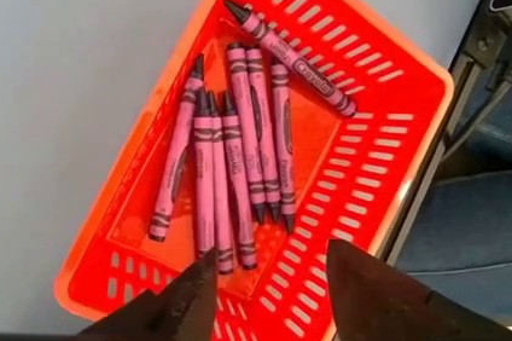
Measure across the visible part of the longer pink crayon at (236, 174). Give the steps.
True size ≈ 8.9 cm
Opposite edges: (227, 92), (248, 268)
Size in the image = sqrt((248 - 227)^2 + (268 - 92)^2) = 177 px
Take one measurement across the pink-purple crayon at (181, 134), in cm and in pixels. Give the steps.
True size ≈ 8.9 cm
Opposite edges: (156, 239), (201, 55)
Size in the image = sqrt((201 - 156)^2 + (239 - 55)^2) = 189 px
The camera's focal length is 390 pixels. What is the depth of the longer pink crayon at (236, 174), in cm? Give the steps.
Depth = focal length * true size / size in the image = 390 * 8.9 / 177 = 19.6 cm
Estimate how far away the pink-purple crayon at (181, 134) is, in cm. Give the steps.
Depth = focal length * true size / size in the image = 390 * 8.9 / 189 = 18.4 cm
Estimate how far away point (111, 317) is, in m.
0.064
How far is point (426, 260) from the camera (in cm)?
47.9
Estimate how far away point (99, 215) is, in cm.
13.2
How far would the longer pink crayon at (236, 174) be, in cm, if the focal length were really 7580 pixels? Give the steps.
Depth = focal length * true size / size in the image = 7580 * 8.9 / 177 = 381.1 cm
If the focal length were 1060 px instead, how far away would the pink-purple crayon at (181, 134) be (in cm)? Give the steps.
Depth = focal length * true size / size in the image = 1060 * 8.9 / 189 = 49.9 cm
